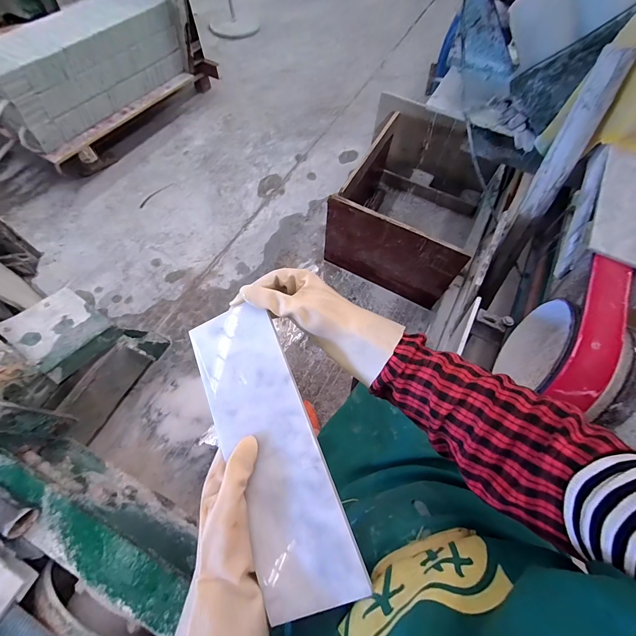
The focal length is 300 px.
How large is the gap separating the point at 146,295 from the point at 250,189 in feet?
2.65

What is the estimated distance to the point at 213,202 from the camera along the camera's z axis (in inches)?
65.48

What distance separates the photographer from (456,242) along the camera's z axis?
5.428 feet

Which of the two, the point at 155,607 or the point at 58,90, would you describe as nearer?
the point at 155,607

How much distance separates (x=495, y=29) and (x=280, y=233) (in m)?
1.06

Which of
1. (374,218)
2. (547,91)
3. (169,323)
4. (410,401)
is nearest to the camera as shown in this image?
(410,401)

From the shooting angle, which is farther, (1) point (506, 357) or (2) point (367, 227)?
(2) point (367, 227)

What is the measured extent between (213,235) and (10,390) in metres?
1.02

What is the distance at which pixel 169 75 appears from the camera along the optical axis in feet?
5.98

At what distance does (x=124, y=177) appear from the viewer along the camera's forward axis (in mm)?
1737

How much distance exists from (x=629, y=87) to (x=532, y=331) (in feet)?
1.93

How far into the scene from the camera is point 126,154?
1.81 m

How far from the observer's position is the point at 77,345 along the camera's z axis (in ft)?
3.00

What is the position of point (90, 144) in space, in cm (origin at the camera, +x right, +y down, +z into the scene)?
(-119.3, -90.9, 158.2)

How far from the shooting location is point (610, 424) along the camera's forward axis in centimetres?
51.3

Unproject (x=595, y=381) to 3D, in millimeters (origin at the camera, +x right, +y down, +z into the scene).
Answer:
(465, 107, 505)

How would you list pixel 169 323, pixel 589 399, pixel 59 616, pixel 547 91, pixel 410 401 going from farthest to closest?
pixel 169 323, pixel 547 91, pixel 589 399, pixel 59 616, pixel 410 401

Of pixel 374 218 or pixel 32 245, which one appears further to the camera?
pixel 32 245

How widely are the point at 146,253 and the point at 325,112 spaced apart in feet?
5.29

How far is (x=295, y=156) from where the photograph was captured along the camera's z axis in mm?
1840

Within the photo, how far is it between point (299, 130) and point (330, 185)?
51.8 cm

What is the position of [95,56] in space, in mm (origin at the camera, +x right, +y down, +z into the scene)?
(-1095, -1287, 1484)

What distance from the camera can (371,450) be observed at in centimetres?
54.0
